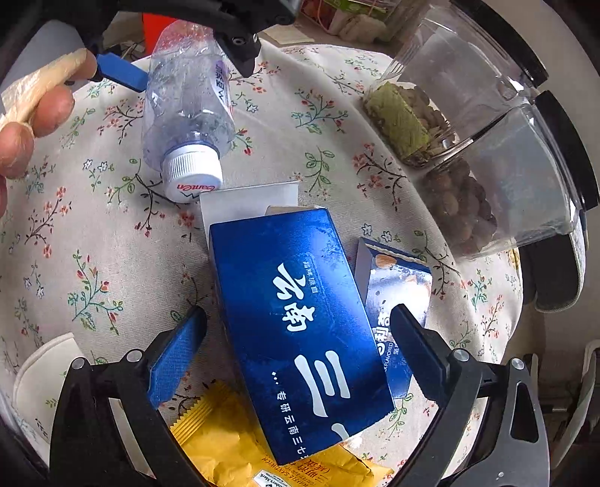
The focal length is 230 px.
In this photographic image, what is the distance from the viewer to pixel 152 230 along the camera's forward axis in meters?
0.11

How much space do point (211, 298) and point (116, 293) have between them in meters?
0.06

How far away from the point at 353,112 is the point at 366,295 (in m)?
0.14

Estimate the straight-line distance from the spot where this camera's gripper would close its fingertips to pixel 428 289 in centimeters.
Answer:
8.7

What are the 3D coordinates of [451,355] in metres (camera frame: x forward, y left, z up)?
(0.064, -0.055, -0.040)

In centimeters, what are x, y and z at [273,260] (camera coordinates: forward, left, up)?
(8.8, 1.0, -0.6)

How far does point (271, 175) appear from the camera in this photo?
0.466 feet

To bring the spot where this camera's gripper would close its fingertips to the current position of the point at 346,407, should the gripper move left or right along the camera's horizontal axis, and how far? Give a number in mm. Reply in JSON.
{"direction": "right", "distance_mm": 17}

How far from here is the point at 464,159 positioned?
137 millimetres

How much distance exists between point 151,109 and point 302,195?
0.11 m

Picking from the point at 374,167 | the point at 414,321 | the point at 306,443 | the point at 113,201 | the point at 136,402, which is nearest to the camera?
the point at 136,402

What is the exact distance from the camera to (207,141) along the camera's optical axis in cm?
10.0

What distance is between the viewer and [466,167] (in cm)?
13.5

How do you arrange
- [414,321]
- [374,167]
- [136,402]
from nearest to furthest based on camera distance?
[136,402] → [414,321] → [374,167]

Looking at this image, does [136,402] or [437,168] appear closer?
[136,402]

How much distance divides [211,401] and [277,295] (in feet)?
0.26

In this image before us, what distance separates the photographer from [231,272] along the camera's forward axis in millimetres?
83

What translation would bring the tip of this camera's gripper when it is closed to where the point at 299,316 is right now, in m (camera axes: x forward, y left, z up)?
(-0.046, 0.001, 0.010)

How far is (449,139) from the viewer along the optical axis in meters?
0.14

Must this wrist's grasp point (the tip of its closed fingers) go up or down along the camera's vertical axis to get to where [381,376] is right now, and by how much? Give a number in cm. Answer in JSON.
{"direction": "down", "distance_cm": 1.9}

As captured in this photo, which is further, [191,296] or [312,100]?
[312,100]

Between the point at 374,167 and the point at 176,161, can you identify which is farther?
the point at 374,167

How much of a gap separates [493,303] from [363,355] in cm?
20.3

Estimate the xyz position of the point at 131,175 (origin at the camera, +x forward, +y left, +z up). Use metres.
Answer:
(0.115, 0.109, 0.045)

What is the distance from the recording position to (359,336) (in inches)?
3.40

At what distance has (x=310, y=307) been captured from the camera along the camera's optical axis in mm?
86

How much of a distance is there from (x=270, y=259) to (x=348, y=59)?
26.3 cm
